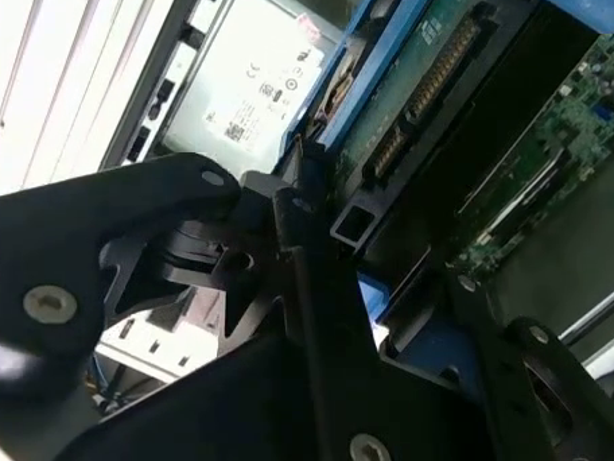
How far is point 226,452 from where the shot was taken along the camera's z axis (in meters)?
0.064

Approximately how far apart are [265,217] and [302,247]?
21 mm

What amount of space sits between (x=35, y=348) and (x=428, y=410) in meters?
0.056

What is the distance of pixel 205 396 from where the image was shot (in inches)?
2.74

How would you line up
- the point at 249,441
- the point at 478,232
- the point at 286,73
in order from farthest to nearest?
the point at 478,232 > the point at 286,73 > the point at 249,441

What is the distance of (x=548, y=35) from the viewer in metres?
0.102

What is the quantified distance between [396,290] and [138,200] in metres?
0.067

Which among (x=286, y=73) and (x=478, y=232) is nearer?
(x=286, y=73)

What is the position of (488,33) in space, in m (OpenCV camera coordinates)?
(0.036, -0.039, 0.104)

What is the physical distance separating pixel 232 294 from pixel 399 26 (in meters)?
0.082

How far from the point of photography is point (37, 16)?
457mm

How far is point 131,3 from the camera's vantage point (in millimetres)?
445

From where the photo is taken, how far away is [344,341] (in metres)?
0.080

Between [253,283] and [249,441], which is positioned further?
[253,283]

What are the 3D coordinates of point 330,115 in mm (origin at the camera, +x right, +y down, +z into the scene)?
(8, -37, 174)

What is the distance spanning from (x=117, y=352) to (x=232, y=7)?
0.508 metres

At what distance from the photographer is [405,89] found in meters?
0.122

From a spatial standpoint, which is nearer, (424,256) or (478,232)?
(424,256)

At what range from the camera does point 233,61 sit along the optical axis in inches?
11.96

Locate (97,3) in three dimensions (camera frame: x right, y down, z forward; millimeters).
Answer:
(-175, -190, 448)

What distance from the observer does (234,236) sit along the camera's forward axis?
0.363 ft

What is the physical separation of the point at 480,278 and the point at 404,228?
0.443 metres

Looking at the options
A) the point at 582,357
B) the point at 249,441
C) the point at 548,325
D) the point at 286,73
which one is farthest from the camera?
the point at 548,325
